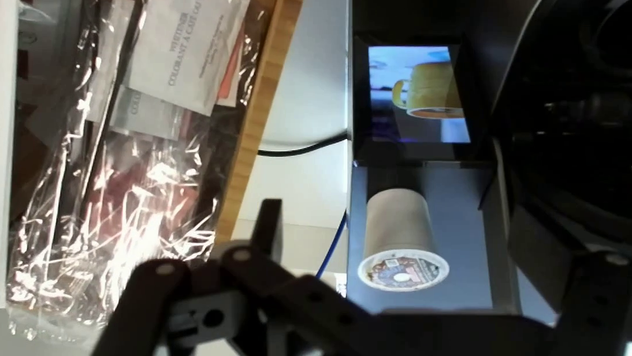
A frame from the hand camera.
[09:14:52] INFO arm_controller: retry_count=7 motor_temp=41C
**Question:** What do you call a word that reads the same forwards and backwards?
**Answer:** A palindrome

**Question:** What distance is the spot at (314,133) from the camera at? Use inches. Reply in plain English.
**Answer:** The spot at (314,133) appears at a camera distance of 26.6 inches.

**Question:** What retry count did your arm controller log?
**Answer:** The arm controller logged a retry count of 7.

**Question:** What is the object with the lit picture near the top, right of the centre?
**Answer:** A small display screen

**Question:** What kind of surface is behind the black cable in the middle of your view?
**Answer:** A plain white surface

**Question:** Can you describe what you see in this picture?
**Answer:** A wrist camera view shows a small screen displaying a yellow mug, a pale cylindrical object with a printed round end below it, and a wood-edged box of plastic-wrapped packets on the left, with dark gripper parts in front.

